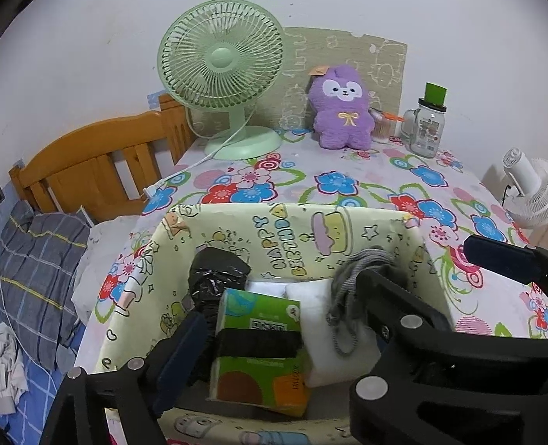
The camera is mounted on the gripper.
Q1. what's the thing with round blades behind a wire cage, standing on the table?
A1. it's a desk fan.

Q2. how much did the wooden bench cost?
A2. i can't tell the bench's price from a photo.

Q3. How far does the camera sit from the purple plush toy seen at (342,109) in metres? Round it.
A3. ~0.46 m.

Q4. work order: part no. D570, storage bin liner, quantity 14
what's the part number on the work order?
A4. part no. D570

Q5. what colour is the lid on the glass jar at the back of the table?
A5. the jar's lid is green.

Q6. what depth is the spot seen at (260,348) at
Give it in metres. Round it.
A6. ~0.12 m.

Q7. What's the distance to the wooden headboard seen at (92,164) from the camera position in metres? Round it.
A7. ~0.60 m.

